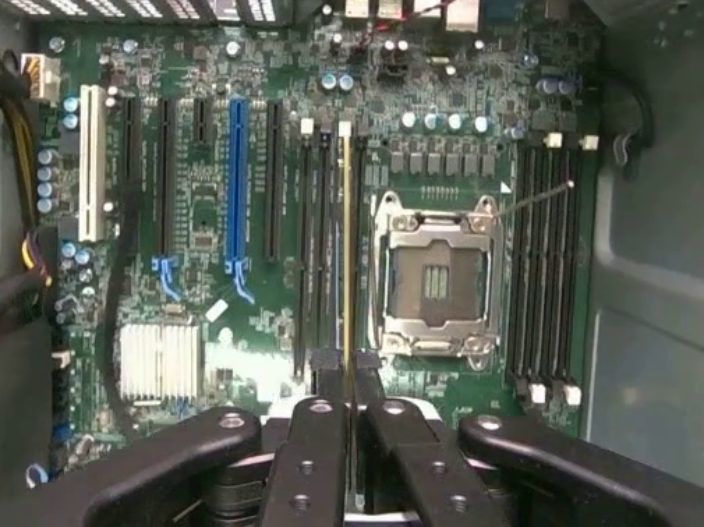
[request] Estimate the true distance between the motherboard located at (200, 222) and the finned silver heatsink located at (161, 359). Report lengths in centimetres. Roughly is fine.
[reply] 8 centimetres
[request] The finned silver heatsink width? Report lengths in centimetres. Roughly is fine.
[reply] 5 centimetres
[request] How far away does the motherboard sit from the point where this was shot? Report lengths in centimetres. Roughly is fine.
[reply] 32 centimetres
[request] please estimate depth for the processor socket
Report lengths in centimetres. Roughly is fine.
[reply] 32 centimetres
